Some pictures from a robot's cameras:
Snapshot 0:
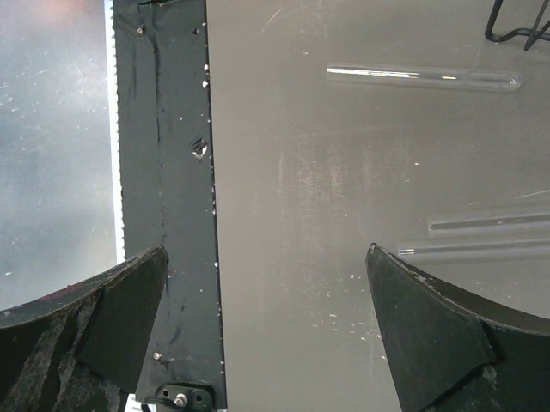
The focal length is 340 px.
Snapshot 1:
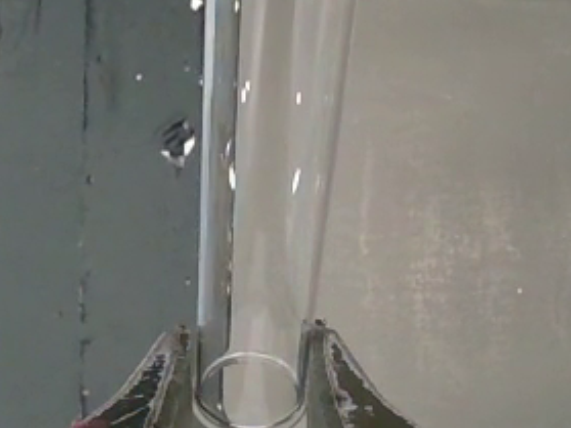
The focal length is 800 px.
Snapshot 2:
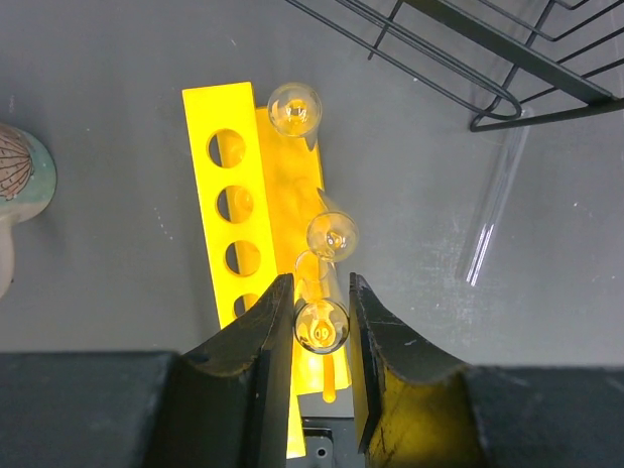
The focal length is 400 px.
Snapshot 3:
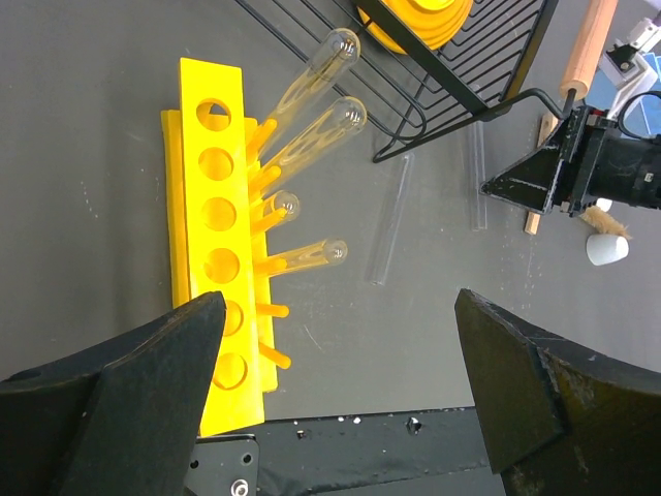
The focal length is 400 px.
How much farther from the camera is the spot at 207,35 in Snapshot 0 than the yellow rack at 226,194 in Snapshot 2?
11.0 cm

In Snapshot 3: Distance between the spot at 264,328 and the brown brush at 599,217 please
50.4 cm

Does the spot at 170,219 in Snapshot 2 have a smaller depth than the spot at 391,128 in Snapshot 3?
yes

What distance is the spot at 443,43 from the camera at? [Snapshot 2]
30.1 cm

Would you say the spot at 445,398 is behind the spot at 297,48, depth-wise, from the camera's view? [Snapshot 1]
yes

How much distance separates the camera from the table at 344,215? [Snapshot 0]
30.2 cm

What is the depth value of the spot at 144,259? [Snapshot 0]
12.4 cm

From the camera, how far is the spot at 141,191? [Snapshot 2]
31.2 cm

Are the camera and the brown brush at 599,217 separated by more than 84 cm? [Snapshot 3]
no

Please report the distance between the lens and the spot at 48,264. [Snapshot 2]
31.8 cm

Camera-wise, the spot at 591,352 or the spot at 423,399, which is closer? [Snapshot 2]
the spot at 423,399

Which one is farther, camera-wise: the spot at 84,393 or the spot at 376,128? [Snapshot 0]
the spot at 376,128

